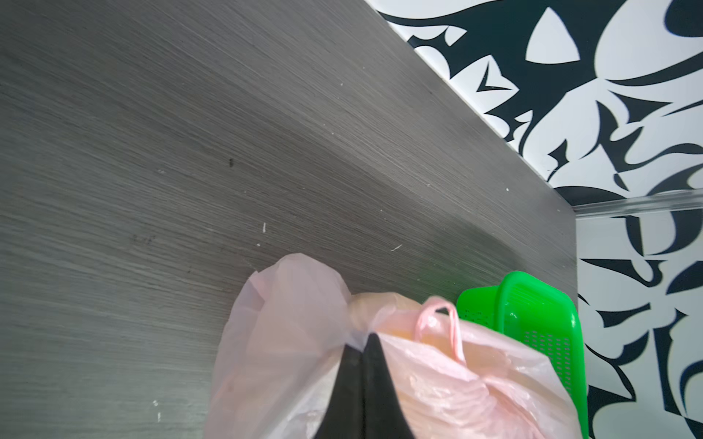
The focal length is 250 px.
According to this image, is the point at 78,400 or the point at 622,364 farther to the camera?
the point at 622,364

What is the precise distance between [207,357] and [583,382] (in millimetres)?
572

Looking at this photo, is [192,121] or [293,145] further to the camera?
[293,145]

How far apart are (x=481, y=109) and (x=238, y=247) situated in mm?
572

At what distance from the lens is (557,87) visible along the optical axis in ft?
1.588

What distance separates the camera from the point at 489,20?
0.413 meters

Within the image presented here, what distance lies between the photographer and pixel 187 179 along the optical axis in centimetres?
23.6

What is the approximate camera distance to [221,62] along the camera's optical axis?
268 mm

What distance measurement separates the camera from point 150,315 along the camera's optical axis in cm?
20.8

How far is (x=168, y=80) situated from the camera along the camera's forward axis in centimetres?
23.9

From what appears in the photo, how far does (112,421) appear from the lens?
18.9 cm

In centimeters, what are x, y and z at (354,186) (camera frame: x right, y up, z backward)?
(-0.8, 3.0, -34.0)

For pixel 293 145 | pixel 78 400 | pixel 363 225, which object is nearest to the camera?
pixel 78 400

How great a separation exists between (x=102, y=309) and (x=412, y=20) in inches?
21.62

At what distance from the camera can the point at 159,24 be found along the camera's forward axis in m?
0.241

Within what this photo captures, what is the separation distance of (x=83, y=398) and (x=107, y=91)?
230mm

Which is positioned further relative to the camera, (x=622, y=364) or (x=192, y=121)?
(x=622, y=364)

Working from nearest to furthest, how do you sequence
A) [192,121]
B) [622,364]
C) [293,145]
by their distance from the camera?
[192,121]
[293,145]
[622,364]

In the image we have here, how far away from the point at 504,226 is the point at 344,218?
15.58 inches

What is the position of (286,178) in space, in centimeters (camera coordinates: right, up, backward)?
(-8.7, 3.4, -28.9)

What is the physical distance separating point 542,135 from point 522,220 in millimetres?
198

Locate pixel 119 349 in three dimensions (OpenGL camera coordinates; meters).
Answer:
(-0.193, -0.104, -0.196)

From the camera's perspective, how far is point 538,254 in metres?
0.605
